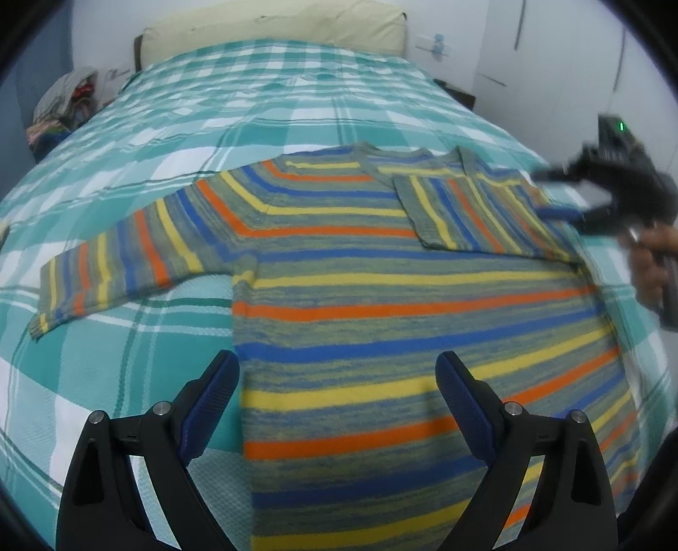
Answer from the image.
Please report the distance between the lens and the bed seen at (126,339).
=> 139 millimeters
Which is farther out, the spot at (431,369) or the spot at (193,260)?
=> the spot at (193,260)
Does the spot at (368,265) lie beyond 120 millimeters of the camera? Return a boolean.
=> true
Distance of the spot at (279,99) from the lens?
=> 497 millimeters
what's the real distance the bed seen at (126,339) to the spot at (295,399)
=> 129 millimeters
